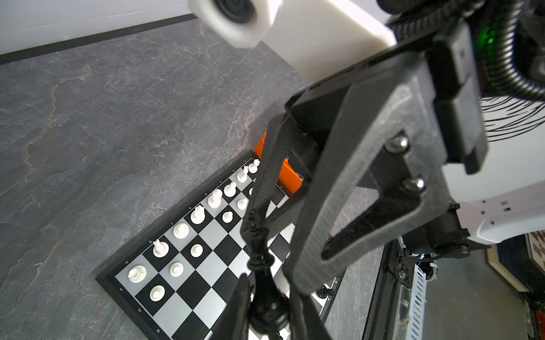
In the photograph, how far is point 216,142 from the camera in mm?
372

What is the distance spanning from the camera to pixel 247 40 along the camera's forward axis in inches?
3.55

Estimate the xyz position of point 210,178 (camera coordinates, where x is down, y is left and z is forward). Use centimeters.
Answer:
(0.9, 10.8, 34.0)

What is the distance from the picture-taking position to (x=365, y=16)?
81 mm

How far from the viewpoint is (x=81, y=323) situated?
214 millimetres

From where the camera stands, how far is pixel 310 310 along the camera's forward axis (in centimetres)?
6.8

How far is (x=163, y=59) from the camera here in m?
0.400

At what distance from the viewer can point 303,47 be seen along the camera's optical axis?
98mm

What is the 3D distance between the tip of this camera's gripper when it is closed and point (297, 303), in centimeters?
2.4

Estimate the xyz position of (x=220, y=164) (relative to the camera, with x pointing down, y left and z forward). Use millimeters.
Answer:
(-15, 95, 358)

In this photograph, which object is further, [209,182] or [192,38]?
[192,38]

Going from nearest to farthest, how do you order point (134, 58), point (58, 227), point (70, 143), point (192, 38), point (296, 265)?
1. point (296, 265)
2. point (58, 227)
3. point (70, 143)
4. point (134, 58)
5. point (192, 38)

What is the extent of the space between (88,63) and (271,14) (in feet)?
1.406

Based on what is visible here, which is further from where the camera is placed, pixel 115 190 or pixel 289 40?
pixel 115 190

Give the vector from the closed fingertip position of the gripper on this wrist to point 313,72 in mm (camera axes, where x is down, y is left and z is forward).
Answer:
(-107, -26, 18)

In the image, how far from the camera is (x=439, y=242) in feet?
1.188

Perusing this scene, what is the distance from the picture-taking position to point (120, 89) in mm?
338

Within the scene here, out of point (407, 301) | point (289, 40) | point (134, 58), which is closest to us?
point (289, 40)

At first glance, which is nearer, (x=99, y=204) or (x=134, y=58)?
(x=99, y=204)

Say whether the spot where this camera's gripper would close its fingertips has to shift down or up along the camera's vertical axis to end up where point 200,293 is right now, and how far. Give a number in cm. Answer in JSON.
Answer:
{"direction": "down", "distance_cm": 10.0}

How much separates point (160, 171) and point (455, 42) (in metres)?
0.347

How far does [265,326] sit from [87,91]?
1.397 feet

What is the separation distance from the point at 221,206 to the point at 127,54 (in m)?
0.339

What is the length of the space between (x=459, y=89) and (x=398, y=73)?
0.087 ft

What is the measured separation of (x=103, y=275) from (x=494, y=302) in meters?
0.887

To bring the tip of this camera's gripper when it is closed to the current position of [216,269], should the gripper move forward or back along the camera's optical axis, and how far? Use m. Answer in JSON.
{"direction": "forward", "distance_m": 0.178}

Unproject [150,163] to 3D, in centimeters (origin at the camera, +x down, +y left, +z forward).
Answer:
(-1.6, 19.5, 30.9)
